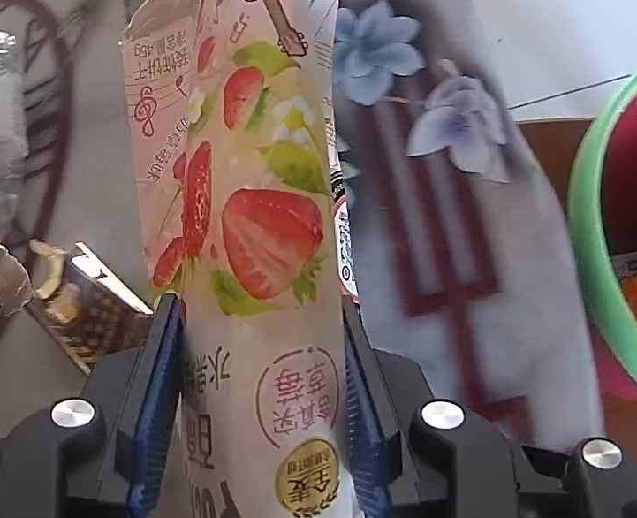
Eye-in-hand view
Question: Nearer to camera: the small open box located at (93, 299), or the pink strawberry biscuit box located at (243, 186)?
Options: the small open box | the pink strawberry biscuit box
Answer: the pink strawberry biscuit box

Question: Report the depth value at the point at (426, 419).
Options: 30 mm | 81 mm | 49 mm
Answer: 81 mm

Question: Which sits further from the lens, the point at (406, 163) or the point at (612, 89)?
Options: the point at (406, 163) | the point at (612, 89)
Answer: the point at (612, 89)

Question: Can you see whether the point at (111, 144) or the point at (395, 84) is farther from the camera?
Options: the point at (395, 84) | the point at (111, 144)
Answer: the point at (111, 144)

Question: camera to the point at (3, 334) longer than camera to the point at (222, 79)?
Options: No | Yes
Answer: Yes

